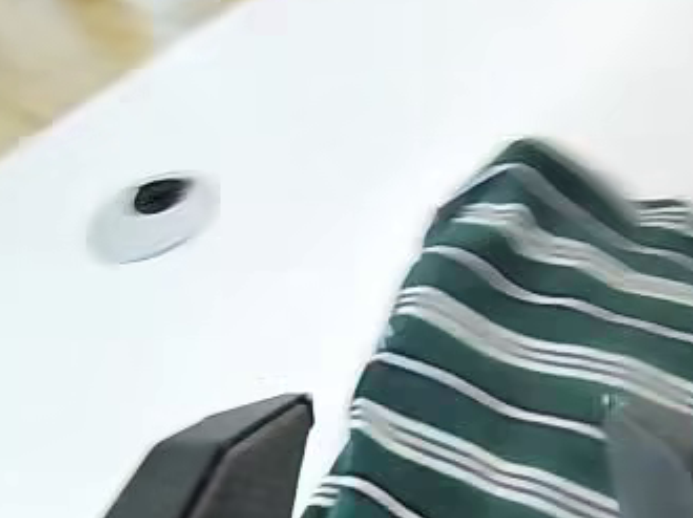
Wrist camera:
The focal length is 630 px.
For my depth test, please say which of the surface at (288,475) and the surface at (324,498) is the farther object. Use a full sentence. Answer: Out of the surface at (288,475) and the surface at (324,498), the one further from the camera is the surface at (324,498).
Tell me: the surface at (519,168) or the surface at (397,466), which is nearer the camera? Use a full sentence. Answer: Of the surface at (519,168) and the surface at (397,466), the lower depth value goes to the surface at (397,466).
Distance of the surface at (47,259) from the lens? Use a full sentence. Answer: The camera is separated from the surface at (47,259) by 29.1 centimetres.
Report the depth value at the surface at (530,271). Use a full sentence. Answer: In this image, the depth of the surface at (530,271) is roughly 20.7 centimetres.
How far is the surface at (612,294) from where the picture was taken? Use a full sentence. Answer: The distance between the lens and the surface at (612,294) is 19.4 centimetres.
